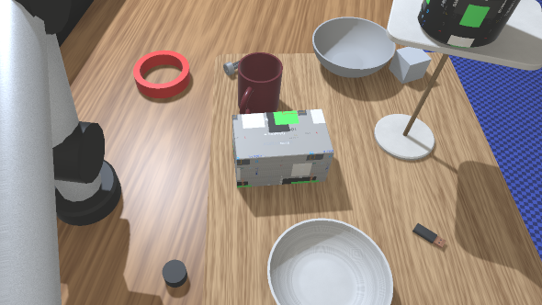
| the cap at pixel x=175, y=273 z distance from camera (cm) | 50.0 |
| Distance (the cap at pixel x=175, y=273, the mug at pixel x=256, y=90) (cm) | 29.5 |
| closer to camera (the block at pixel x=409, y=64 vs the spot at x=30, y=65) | spot at x=30, y=65 |
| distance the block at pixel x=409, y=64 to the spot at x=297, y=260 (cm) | 39.3 |
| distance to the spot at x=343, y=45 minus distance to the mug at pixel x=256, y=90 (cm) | 16.1 |
